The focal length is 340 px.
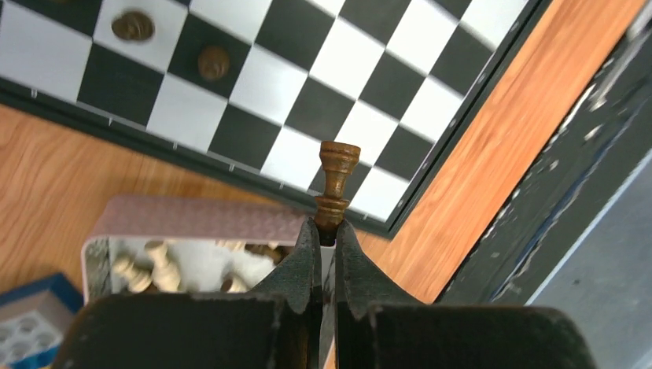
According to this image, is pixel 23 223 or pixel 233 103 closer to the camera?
pixel 233 103

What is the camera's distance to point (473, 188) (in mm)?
302

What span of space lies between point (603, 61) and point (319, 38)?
0.249 m

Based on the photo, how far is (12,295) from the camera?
0.237 meters

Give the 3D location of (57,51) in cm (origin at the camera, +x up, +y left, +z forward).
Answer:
(6.7, 13.5, 17.3)

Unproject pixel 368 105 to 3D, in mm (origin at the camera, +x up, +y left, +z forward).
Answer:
(51, -28, 223)

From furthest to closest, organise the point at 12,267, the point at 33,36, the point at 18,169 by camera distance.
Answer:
the point at 12,267 → the point at 18,169 → the point at 33,36

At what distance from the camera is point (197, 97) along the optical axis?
0.197 m

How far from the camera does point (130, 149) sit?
0.201 meters

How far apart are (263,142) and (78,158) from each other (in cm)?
11.8

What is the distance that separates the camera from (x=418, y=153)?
0.248 m

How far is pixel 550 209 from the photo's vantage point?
338 millimetres

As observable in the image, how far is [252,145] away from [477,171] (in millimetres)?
196

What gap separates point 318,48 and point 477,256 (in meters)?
0.265

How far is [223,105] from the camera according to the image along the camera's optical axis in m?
0.202

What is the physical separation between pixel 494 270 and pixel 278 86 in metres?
0.300

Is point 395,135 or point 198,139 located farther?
point 395,135

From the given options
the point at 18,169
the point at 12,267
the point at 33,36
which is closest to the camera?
the point at 33,36

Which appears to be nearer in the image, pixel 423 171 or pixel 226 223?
pixel 226 223

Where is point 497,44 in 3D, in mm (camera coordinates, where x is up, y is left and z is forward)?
(94, -115, 224)

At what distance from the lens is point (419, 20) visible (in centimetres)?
20.5

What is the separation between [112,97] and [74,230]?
110 mm

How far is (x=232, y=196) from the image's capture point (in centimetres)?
25.2
